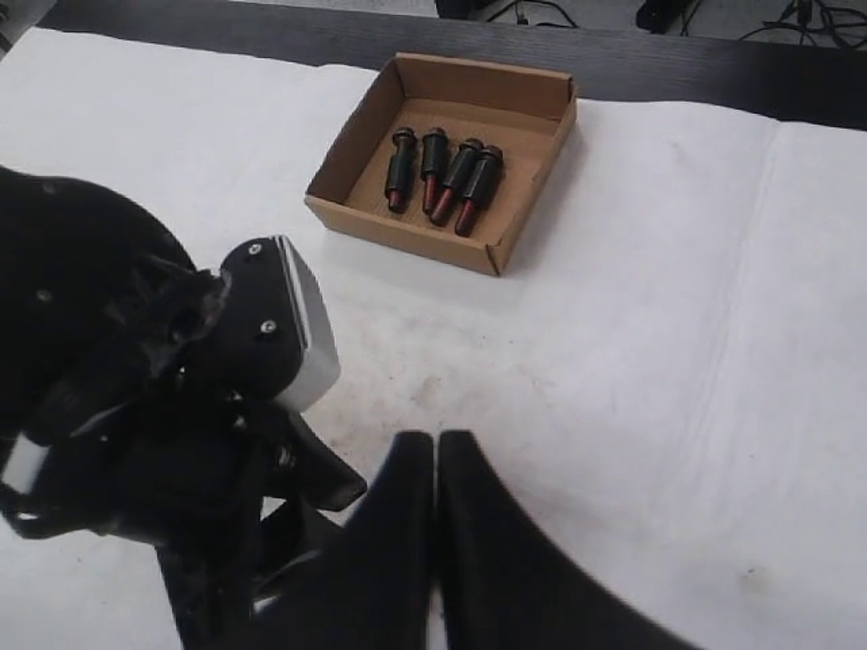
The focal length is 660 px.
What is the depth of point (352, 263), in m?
0.495
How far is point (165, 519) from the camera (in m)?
0.208
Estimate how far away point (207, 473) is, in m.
0.217
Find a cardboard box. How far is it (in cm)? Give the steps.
Position in the image: (539, 96)
Endpoints: (346, 123), (547, 180)
Size in the image = sqrt((547 - 346)**2 + (180 - 123)**2) = 209 px
Real size ~ 16.4 cm
Distance = focal length * real size / size in the image = 660 * 16.4 / 209 = 51.8 cm
